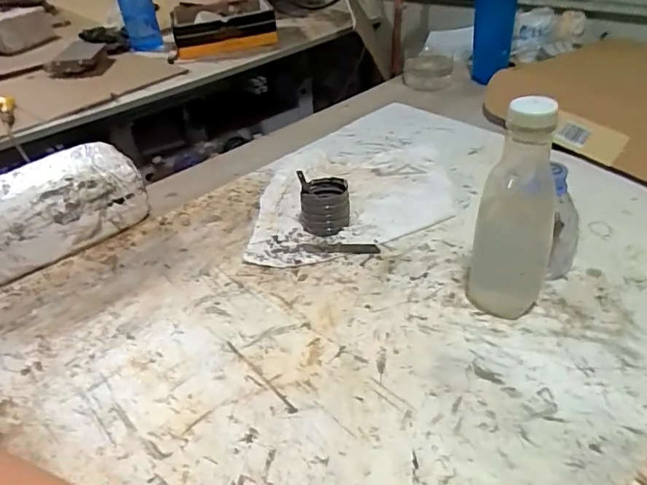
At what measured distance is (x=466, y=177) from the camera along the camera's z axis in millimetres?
762

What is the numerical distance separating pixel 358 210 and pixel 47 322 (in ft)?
1.392

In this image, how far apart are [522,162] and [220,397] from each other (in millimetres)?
357

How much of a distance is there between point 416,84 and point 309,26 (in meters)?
0.863

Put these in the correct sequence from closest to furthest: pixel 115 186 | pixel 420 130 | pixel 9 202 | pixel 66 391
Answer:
pixel 66 391, pixel 9 202, pixel 115 186, pixel 420 130

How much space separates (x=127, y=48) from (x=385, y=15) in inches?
36.25

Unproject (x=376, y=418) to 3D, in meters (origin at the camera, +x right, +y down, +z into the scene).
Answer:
(0.048, 0.160, 0.453)

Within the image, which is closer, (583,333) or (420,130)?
(583,333)

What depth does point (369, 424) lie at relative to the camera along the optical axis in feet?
1.472

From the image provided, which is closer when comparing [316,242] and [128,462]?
[128,462]

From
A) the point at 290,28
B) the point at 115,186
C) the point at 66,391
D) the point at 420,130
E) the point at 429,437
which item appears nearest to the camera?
the point at 429,437

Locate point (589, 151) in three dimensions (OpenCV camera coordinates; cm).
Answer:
(39.6, -13.5, 74.2)

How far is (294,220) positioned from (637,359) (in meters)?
0.438

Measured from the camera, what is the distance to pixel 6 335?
58.5 centimetres

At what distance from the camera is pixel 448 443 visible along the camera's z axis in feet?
1.402

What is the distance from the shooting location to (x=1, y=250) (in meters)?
0.649

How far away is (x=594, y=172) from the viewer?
733 millimetres

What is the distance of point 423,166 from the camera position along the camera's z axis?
76.0 cm

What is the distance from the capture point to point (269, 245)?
0.671 metres

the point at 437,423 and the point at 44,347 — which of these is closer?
the point at 437,423

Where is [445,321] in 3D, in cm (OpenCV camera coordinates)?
(13.2, 8.5, 54.0)

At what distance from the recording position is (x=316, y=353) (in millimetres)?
519

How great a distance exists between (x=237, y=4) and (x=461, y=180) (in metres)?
1.290
